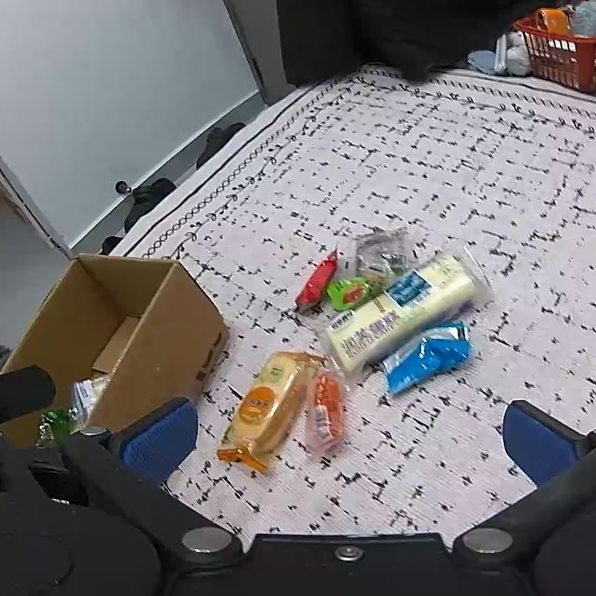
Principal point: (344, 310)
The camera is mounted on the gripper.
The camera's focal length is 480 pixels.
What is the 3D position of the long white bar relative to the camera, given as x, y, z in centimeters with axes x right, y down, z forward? (3.5, 1.8, 32.9)
